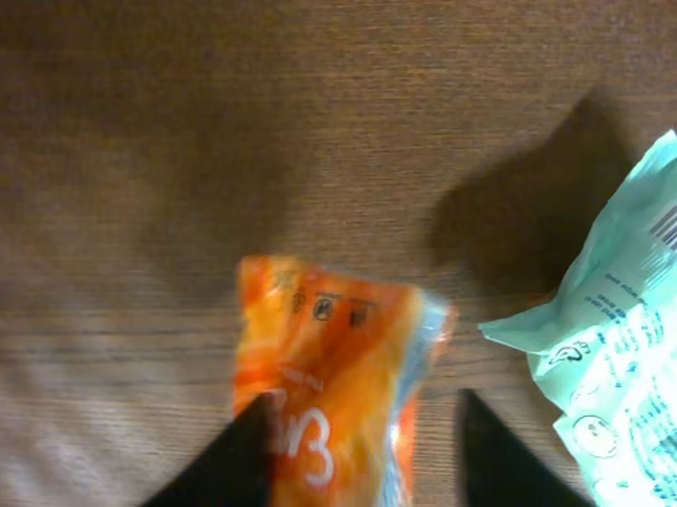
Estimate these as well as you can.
<question>Give the two-axis move, ignoring depth, that centers the gripper on the orange packet at (344, 335). Answer in inches. Count right and up as positive.</question>
<answer>[-0.2, 0.7]</answer>
